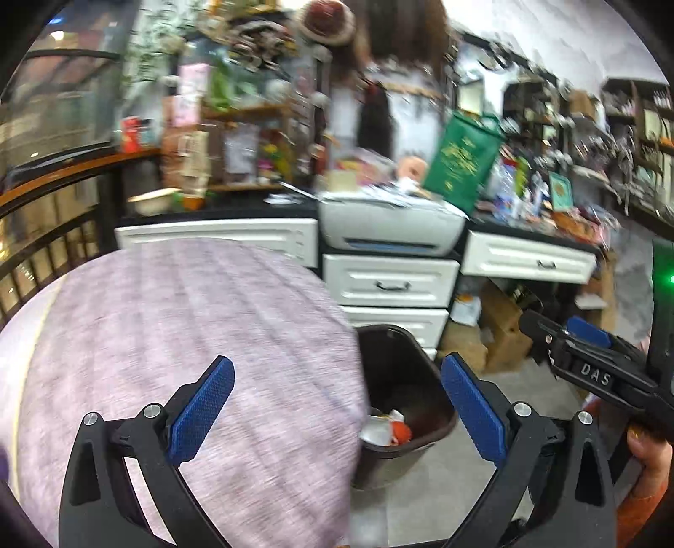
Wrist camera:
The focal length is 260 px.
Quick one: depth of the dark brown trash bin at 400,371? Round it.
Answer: about 58 centimeters
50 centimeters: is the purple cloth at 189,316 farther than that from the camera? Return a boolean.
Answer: false
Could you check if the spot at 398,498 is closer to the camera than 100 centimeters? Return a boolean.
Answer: true
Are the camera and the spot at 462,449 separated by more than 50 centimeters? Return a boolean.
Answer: true
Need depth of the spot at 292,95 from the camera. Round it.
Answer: about 67 centimeters
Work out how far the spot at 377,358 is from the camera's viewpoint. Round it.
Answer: about 61 centimeters
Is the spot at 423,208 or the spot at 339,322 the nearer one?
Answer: the spot at 339,322
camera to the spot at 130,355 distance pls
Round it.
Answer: about 23 centimeters
